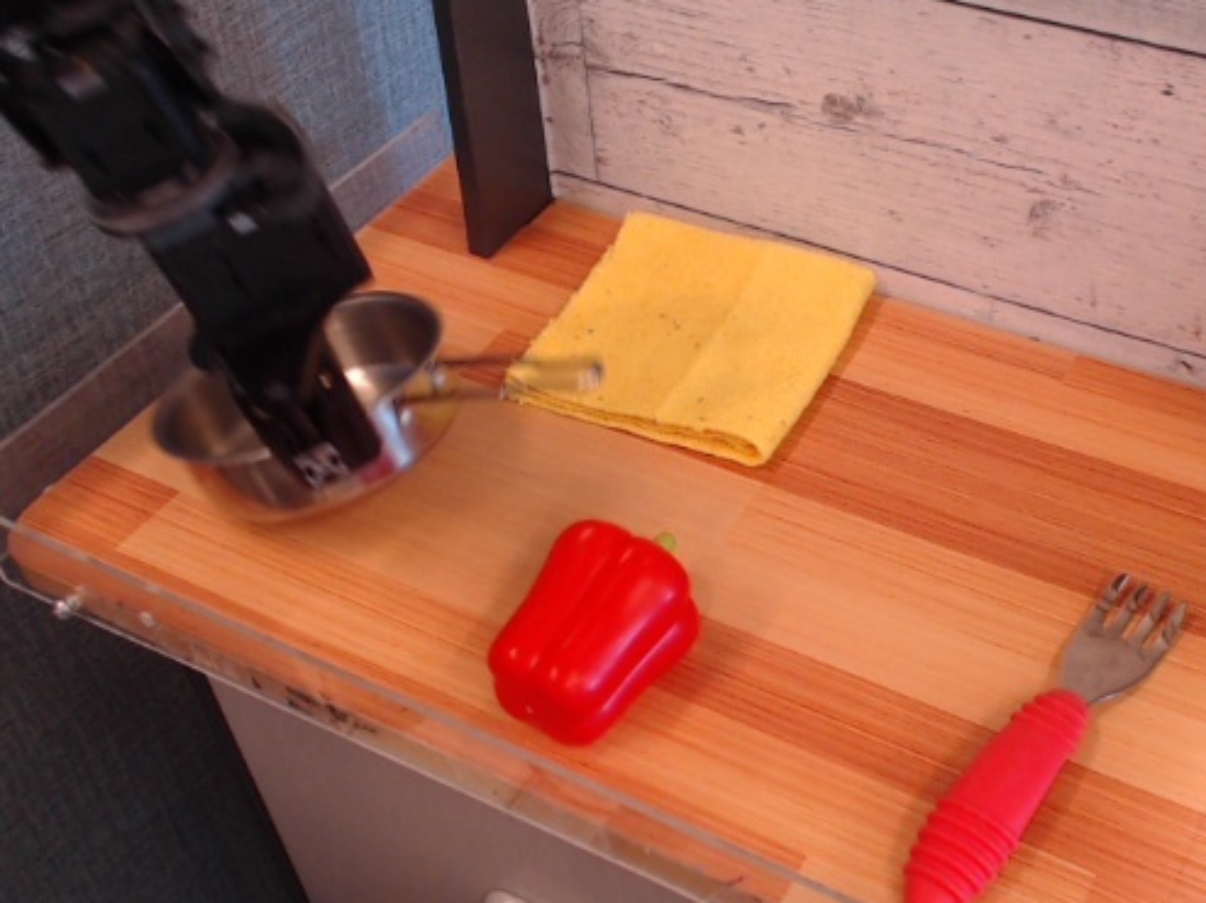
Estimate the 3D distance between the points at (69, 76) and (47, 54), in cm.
1.8
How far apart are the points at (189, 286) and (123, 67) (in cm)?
6.0
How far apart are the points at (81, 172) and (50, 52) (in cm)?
3.0
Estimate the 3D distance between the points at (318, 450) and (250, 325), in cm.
4.1
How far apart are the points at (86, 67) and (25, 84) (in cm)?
1.6
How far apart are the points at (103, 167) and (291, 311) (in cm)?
6.0
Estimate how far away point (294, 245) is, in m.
0.39
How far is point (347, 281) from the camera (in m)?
0.41
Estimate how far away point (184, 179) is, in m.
0.37
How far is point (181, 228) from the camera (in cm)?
37.7
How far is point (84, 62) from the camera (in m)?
0.35
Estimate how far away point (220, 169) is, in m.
0.37
